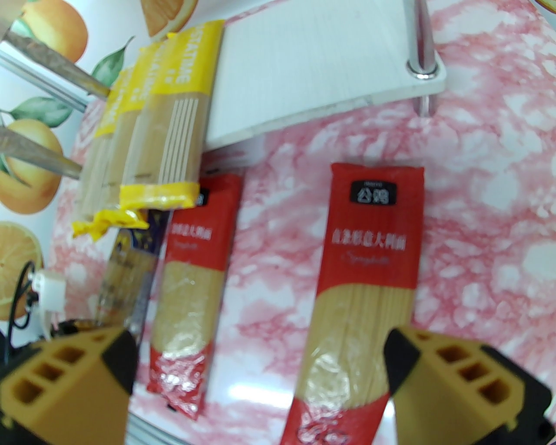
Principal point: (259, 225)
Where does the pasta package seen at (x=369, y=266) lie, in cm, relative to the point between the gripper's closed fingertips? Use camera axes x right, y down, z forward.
(8.3, -0.5, 12.3)

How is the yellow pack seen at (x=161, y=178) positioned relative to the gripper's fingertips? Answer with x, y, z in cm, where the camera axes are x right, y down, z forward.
(-9.5, -7.9, 17.0)

